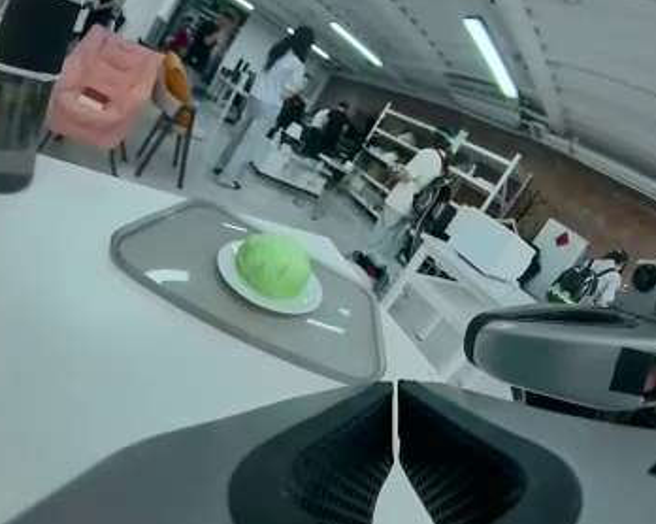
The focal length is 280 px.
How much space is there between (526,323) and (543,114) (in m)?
4.270

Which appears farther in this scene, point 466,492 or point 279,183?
point 279,183

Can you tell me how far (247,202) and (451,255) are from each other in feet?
6.532

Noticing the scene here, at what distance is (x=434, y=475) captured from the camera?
0.272ft

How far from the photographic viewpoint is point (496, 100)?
315.4 cm

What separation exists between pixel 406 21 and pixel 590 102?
8.707 feet

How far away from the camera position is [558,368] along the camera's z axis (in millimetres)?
84

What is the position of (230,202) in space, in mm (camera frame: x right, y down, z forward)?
(-862, -507, 2500)

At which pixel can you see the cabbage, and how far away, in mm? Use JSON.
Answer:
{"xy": [276, 262], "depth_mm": 357}

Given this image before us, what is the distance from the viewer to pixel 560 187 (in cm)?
282.6

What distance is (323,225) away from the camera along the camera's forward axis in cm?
323.5

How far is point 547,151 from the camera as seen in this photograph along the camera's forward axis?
9.806 ft

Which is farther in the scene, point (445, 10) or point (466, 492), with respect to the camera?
point (445, 10)

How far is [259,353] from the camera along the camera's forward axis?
300 millimetres

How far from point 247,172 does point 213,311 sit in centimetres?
342.2

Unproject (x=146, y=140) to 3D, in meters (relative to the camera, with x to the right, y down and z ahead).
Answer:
(-1.591, -0.982, 2.214)

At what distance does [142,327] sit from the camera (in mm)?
253

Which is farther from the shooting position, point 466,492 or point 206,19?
point 206,19
